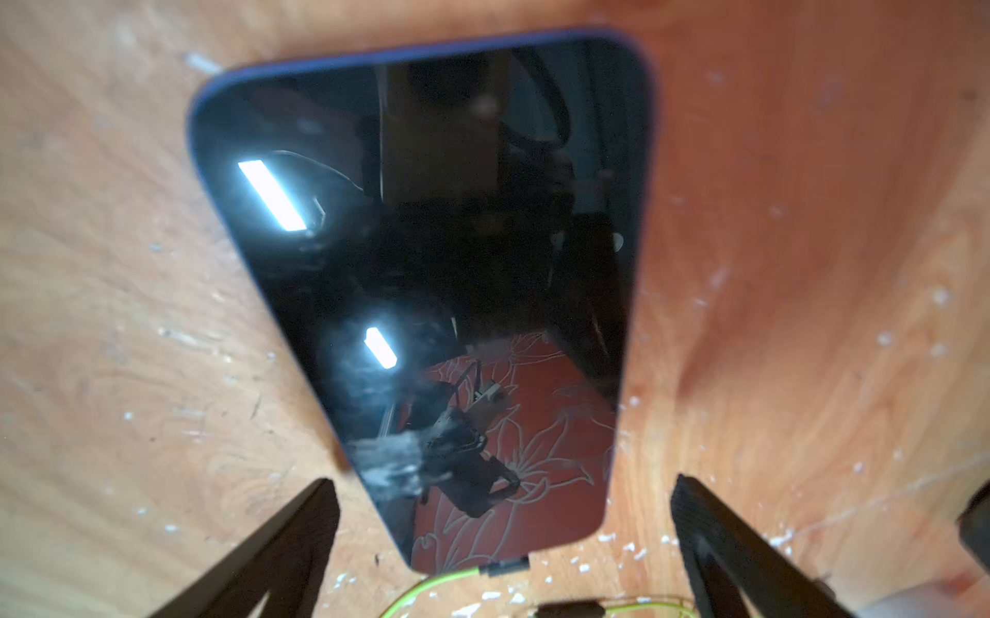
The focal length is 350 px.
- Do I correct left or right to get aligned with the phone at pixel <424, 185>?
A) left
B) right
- A
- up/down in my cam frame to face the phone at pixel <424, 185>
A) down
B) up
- B
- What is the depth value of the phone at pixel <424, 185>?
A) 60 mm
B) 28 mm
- A
